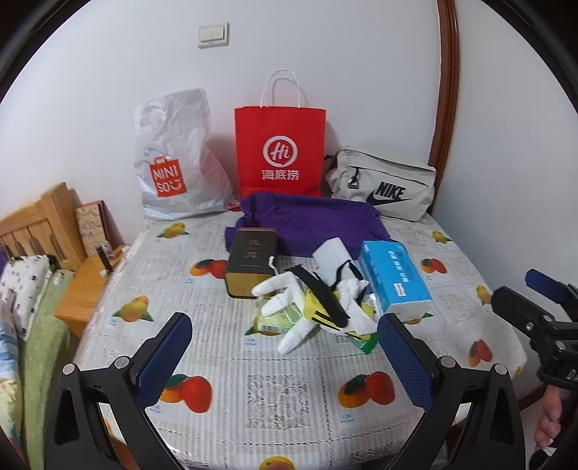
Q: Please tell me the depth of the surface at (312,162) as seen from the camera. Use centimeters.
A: I'd say 54.5 centimeters.
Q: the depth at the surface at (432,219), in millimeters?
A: 631 millimeters.
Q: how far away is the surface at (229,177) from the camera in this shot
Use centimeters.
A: 65.8 centimeters or so.
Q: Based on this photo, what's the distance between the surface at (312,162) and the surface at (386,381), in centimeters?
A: Estimated: 51.4 centimeters.
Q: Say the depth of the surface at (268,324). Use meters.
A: 0.306 meters, roughly.
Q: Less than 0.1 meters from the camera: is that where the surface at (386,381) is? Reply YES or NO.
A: NO
